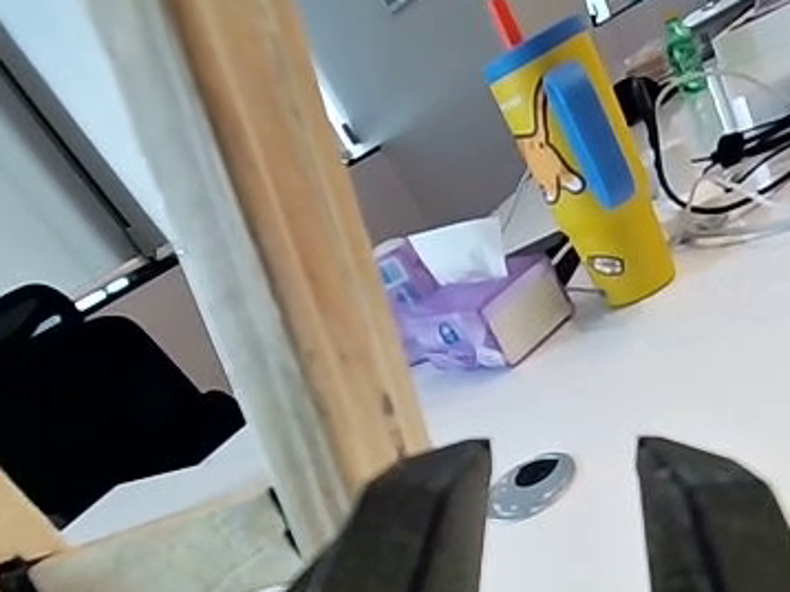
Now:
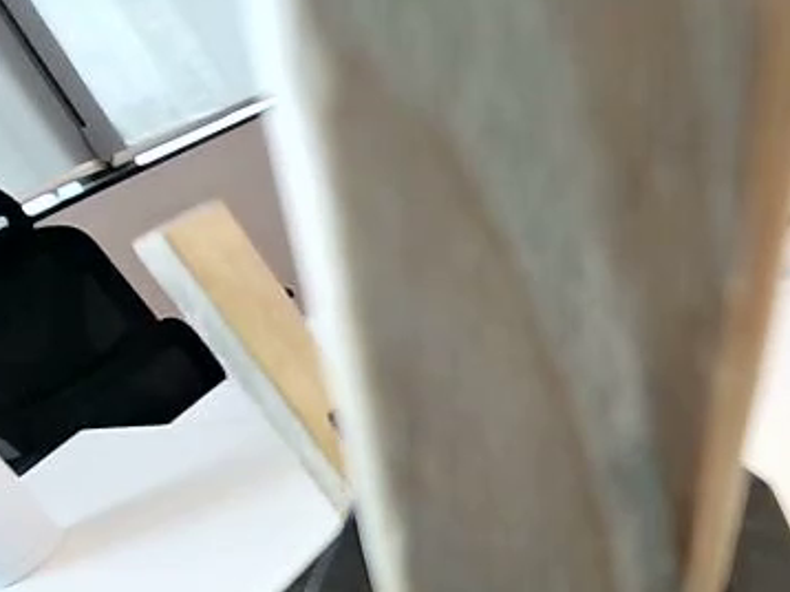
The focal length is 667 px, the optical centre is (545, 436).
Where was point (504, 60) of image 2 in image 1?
out of view
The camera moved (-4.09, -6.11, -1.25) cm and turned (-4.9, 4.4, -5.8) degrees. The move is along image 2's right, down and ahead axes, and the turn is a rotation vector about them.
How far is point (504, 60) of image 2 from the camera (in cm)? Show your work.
Match in image 1: out of view, so can't triangulate
Depth ≈ 3.9 cm
